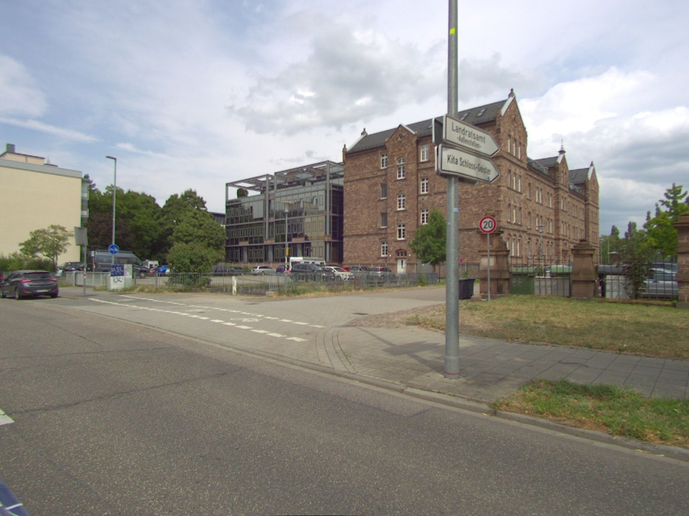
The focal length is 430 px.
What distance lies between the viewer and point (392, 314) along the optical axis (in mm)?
14575

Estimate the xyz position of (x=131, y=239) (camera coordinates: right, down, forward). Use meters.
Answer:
(-34.18, -2.85, 67.28)

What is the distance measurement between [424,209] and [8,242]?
55941 millimetres

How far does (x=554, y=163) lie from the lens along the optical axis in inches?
2700

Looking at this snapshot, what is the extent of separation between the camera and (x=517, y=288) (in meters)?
19.0

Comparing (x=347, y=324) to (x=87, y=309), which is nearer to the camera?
(x=347, y=324)

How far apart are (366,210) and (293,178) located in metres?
21.3

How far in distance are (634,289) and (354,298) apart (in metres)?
11.3

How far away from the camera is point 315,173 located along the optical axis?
228 feet

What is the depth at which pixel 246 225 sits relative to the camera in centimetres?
7591

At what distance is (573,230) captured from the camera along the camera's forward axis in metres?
77.2

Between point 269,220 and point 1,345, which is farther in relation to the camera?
point 269,220

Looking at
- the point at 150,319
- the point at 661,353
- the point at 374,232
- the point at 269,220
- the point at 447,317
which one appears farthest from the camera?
the point at 269,220

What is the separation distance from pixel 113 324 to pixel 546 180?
65841 mm

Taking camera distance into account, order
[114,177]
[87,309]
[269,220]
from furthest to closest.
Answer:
[269,220] → [114,177] → [87,309]

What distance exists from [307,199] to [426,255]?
91.7 ft

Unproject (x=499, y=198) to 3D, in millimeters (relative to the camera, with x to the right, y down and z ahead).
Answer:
(16883, -6389, 48083)

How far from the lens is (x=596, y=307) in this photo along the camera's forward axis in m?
13.4

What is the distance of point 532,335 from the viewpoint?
29.7 ft

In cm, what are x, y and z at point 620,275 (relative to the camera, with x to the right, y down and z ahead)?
(987, 62, 1600)

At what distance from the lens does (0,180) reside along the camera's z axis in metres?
55.5

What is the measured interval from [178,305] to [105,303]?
153 inches
